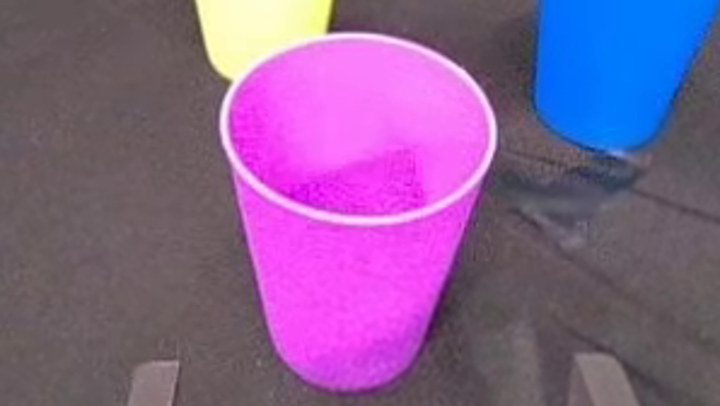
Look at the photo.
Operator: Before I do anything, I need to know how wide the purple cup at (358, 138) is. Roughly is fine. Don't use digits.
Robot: six centimetres
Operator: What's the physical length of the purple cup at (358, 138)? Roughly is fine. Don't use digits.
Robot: nine centimetres
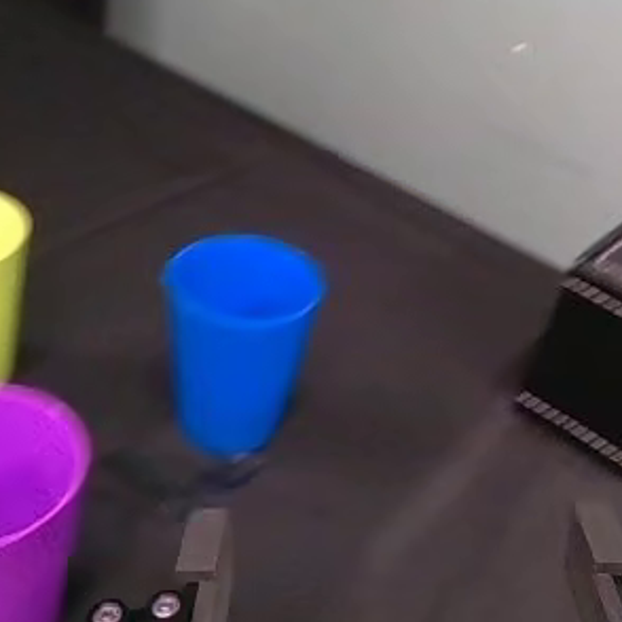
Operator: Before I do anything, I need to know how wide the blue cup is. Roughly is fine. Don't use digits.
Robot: six centimetres
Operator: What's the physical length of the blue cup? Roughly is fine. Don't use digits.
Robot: nine centimetres
